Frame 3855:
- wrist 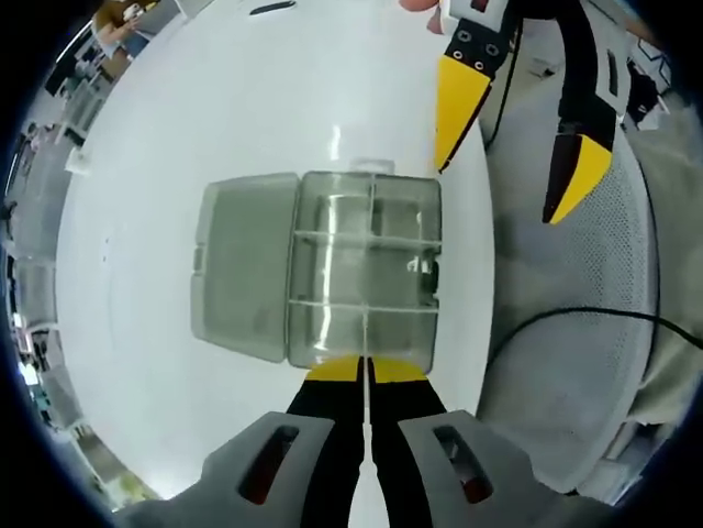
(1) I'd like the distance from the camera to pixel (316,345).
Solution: 210 mm
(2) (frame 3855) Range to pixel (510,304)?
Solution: 226 mm
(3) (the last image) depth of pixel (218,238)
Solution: 207 mm
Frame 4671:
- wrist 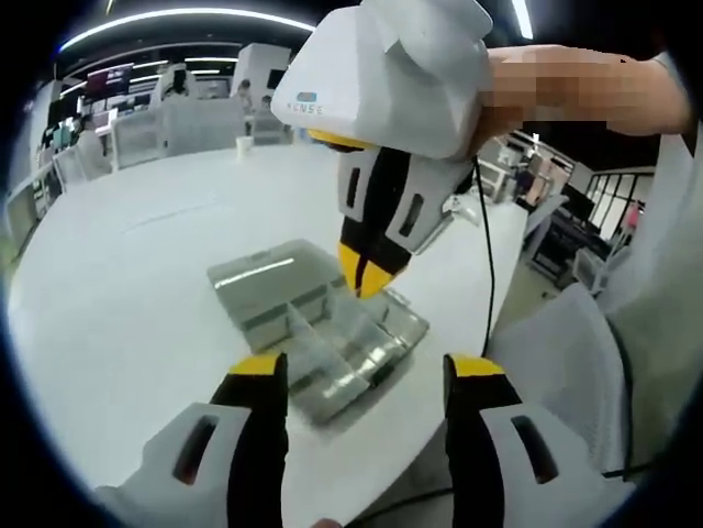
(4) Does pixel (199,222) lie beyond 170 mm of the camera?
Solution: Yes
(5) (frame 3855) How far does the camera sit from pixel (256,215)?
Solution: 207 mm
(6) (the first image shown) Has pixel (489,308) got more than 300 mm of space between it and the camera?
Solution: No
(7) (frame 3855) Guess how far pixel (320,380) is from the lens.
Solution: 81 mm
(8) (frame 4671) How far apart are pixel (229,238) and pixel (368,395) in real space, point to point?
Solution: 331 mm
